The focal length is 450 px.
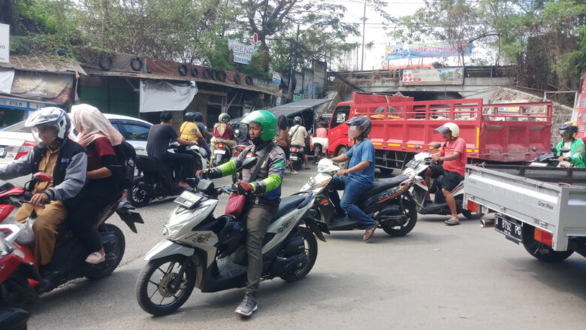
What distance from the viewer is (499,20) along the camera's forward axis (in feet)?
79.6

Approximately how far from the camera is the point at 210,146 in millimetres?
11719

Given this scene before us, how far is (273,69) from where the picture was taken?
27.4m

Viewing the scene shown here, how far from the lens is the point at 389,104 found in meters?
11.8

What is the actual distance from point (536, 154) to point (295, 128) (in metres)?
6.56

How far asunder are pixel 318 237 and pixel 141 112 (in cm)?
1264

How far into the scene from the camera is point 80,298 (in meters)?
3.87

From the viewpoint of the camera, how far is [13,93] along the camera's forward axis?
40.3ft

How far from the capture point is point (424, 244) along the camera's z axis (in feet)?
19.7

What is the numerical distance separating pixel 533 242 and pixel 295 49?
20.7 meters

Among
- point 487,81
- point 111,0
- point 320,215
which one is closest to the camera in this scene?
point 320,215

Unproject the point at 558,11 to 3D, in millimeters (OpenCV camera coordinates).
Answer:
(12126, -6998, 20656)

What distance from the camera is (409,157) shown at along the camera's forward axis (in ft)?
37.9

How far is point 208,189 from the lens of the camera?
11.5ft

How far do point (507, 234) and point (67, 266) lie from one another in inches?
158

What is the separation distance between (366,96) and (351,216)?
8140 mm

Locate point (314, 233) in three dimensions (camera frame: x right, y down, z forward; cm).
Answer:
(22, 69, 458)

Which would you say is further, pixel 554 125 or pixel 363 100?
pixel 554 125

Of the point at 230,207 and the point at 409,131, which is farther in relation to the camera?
the point at 409,131

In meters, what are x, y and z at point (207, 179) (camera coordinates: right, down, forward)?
(-0.69, 0.12, 3.65)

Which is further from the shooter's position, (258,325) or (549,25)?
(549,25)

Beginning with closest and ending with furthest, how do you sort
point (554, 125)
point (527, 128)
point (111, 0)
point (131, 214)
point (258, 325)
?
point (258, 325) < point (131, 214) < point (527, 128) < point (111, 0) < point (554, 125)

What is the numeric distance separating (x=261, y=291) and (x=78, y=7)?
15.5 m
